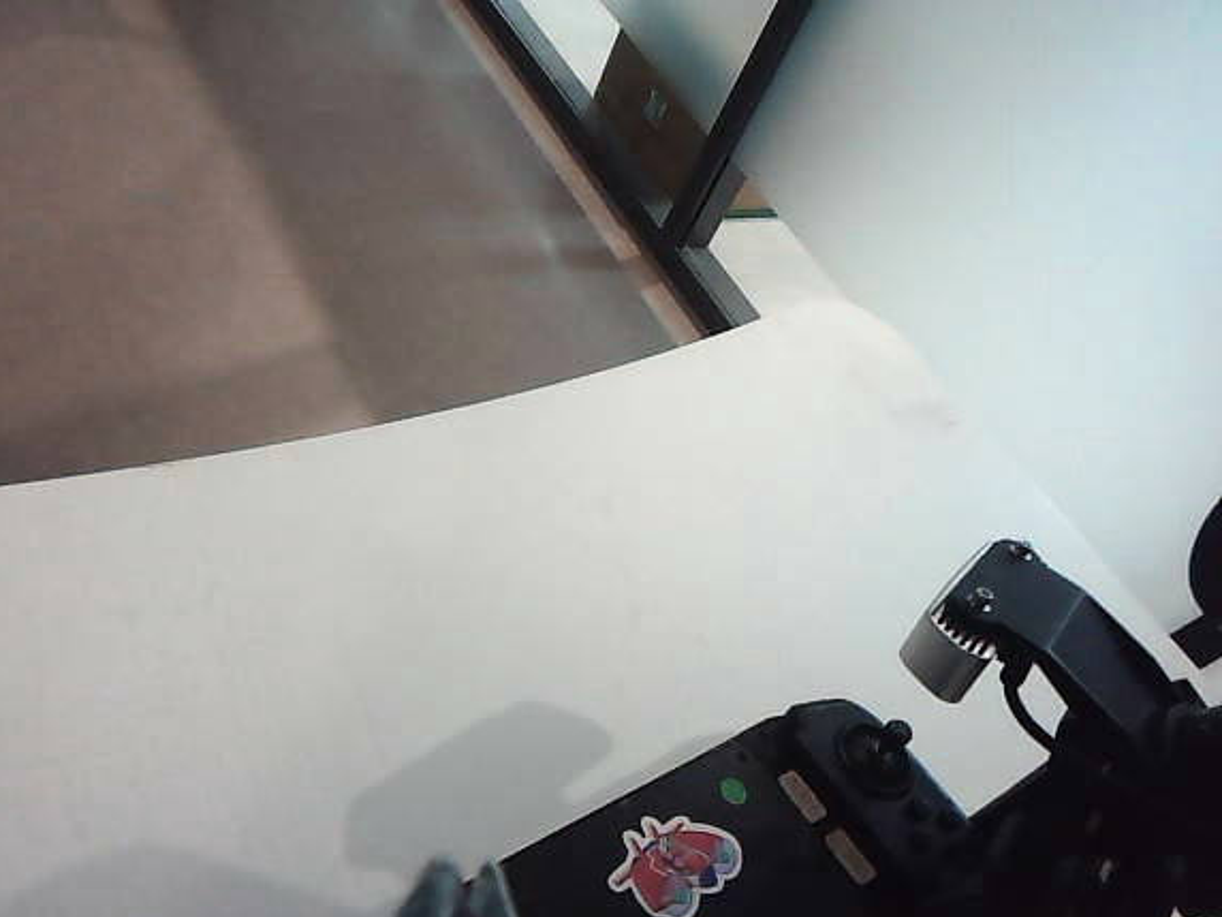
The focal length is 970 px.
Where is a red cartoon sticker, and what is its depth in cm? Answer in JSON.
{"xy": [682, 860], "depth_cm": 32.5}
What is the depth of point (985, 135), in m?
1.268
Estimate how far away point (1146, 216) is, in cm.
112.7
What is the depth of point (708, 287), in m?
1.751
